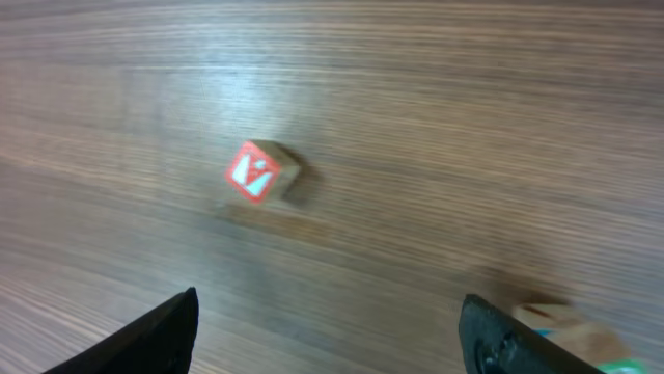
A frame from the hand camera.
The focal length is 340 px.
(1) Check which of pixel (111, 202) and pixel (505, 274) is farther from the camera.
Solution: pixel (111, 202)
(2) Check which of pixel (218, 308) and pixel (390, 29) is farther from the camera.
Solution: pixel (218, 308)
(3) Give me the depth of pixel (494, 150). [cm] Digits only.
Solution: 19.2
(4) the depth at pixel (383, 176), in cm? Digits only.
Solution: 21.4
(5) Pixel (514, 122) closer than 40 cm to the lens?
Solution: yes
(6) Distance between pixel (218, 308) and pixel (383, 176) please
[cm] Digits only.
Solution: 16.8
